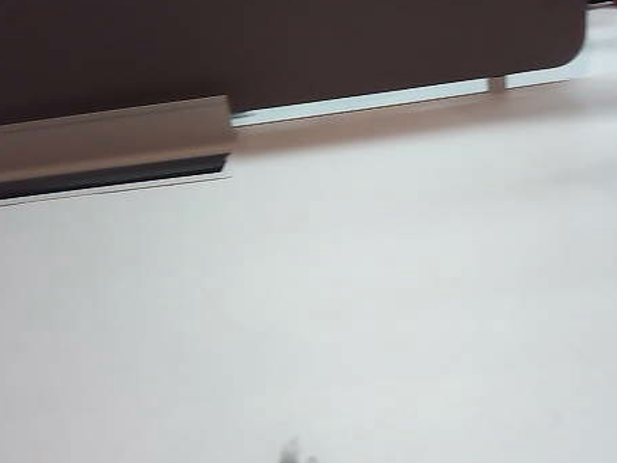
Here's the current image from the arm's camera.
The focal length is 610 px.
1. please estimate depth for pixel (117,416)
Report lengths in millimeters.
371 mm
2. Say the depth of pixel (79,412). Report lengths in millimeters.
379 mm
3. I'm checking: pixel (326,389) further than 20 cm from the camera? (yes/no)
Yes
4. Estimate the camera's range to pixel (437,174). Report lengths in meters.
0.58 m
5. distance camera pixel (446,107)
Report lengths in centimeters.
73 cm
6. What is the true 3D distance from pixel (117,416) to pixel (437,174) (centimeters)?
35 cm
